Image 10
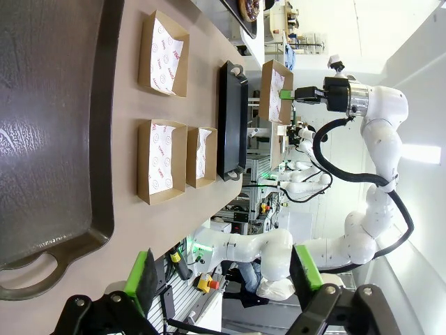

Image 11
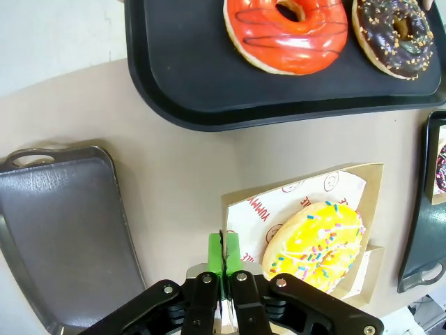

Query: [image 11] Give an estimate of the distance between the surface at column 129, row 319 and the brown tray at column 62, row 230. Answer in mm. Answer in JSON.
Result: {"value_mm": 344}
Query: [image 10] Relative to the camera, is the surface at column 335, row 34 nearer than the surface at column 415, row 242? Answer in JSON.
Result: {"value": false}
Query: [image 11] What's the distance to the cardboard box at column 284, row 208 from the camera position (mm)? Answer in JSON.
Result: {"value_mm": 155}
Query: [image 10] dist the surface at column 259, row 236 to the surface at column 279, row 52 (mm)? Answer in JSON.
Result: {"value_mm": 3521}
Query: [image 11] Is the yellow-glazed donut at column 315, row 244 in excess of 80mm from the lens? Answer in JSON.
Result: {"value": true}
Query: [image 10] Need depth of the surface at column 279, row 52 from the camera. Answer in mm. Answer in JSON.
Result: {"value_mm": 3671}
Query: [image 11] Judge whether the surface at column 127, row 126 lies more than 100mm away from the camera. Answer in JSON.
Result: {"value": true}
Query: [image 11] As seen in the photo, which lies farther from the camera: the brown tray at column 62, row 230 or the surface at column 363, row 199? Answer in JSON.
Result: {"value": "brown tray at column 62, row 230"}
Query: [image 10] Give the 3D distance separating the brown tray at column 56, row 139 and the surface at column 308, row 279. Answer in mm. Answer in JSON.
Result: {"value_mm": 291}
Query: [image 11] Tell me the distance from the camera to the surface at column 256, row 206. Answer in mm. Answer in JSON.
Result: {"value_mm": 149}
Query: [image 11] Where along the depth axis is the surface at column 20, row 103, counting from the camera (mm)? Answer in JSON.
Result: {"value_mm": 286}
